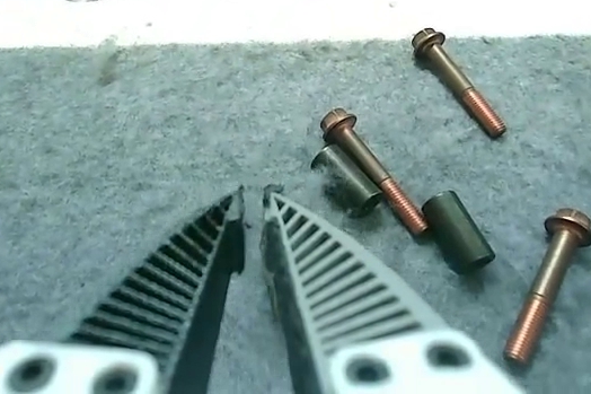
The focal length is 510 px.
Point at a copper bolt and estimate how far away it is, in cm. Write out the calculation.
Location: (569, 227)
Edge pixels: (527, 363), (576, 210)
Span in the image = √((576 - 527)² + (363 - 210)²) = 161 px
Physical span ≈ 7.1 cm
Depth = focal length · physical span / span in the image = 510 · 7.1 / 161 = 22.5 cm
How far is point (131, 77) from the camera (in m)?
0.298
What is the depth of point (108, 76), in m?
0.298
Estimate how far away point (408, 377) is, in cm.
6.9
